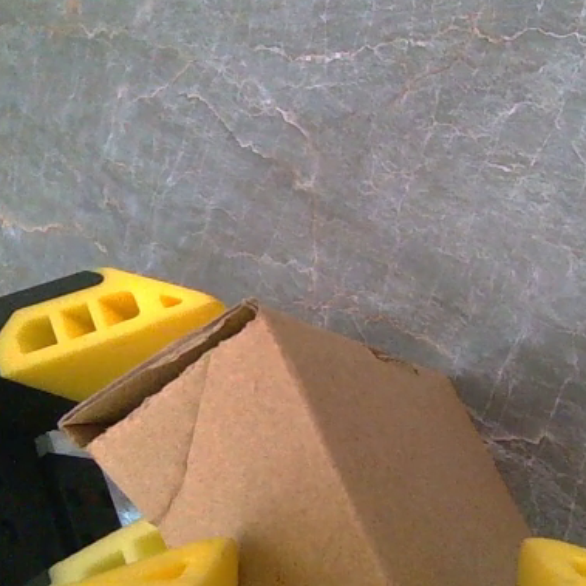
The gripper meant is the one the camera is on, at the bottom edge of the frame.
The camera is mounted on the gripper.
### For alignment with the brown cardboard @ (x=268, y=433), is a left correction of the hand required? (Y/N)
Y

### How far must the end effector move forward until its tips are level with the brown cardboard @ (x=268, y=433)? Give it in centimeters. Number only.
0.6

